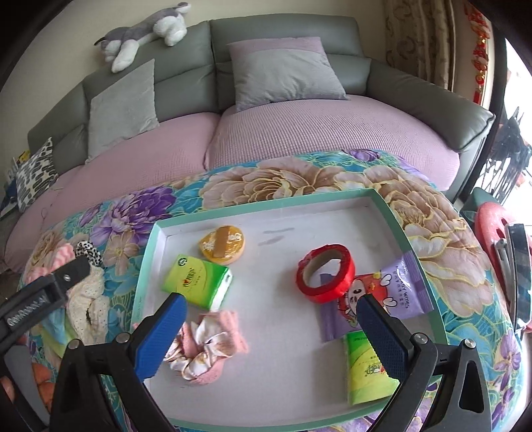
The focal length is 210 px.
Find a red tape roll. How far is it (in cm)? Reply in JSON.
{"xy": [318, 257], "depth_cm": 19.6}
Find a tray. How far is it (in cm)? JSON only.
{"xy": [291, 381], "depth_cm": 14.4}
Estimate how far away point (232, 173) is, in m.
0.346
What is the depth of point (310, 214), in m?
0.255
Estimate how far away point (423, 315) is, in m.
0.147
